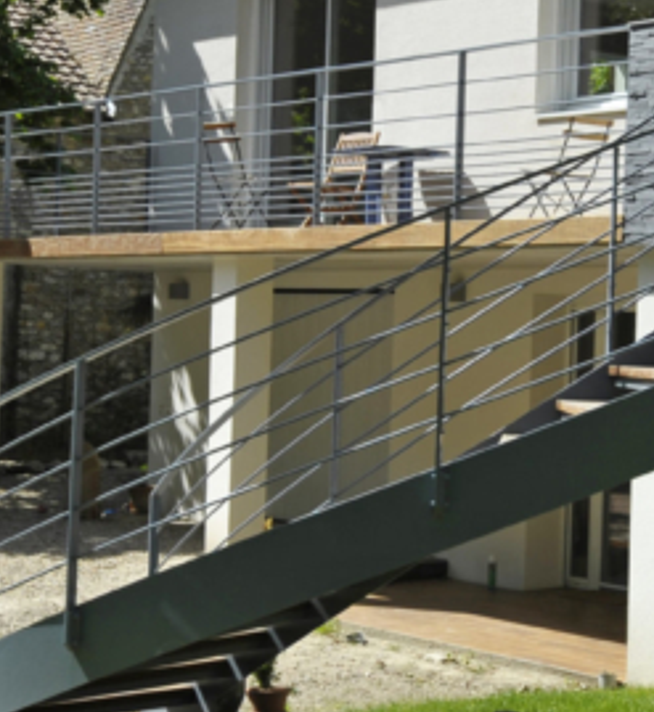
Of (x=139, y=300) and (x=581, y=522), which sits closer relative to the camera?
(x=581, y=522)

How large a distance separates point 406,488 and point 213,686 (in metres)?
2.10

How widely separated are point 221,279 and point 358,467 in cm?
291

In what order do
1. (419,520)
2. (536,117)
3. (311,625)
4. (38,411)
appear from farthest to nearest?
(38,411)
(536,117)
(311,625)
(419,520)

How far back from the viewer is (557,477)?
671cm

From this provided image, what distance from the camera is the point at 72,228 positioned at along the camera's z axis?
16963mm

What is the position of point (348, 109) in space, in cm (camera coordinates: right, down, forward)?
(19, -216, 1479)

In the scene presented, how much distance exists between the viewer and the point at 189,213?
50.7ft

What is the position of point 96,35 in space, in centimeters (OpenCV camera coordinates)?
(-338, -473, 2512)

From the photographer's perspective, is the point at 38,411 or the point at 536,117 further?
the point at 38,411

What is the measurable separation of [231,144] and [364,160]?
276 centimetres

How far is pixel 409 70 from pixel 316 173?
1.56 m

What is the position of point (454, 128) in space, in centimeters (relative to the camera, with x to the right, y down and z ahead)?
(98, -175, 1291)

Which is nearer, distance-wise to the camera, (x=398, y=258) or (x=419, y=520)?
(x=419, y=520)

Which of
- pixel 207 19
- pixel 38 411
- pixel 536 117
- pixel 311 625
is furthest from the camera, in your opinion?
pixel 38 411

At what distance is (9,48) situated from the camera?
18422 millimetres

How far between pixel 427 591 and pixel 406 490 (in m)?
6.46

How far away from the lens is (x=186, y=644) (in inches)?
278

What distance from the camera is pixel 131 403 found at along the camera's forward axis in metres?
23.5

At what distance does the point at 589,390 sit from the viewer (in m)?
7.44

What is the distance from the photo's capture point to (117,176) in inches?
599

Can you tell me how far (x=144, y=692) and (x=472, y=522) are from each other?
2237 mm

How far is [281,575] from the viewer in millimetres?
6915
